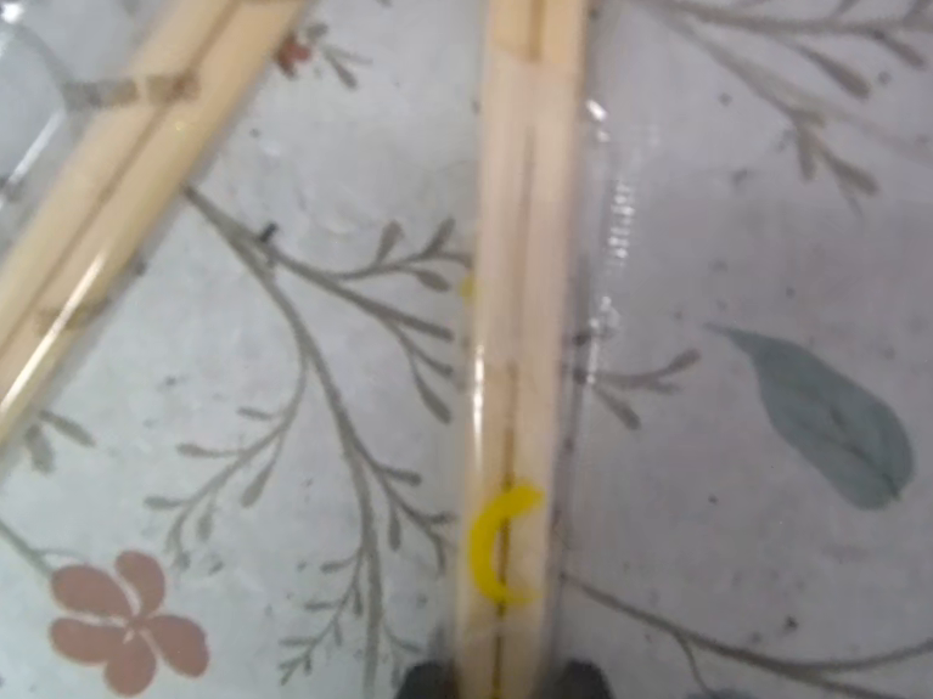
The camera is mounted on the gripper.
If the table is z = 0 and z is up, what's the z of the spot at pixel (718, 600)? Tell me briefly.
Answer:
Measured up from the table, the spot at pixel (718, 600) is at 0.0 centimeters.
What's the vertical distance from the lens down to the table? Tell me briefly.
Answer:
The lens's height over the table is 8.5 centimeters.
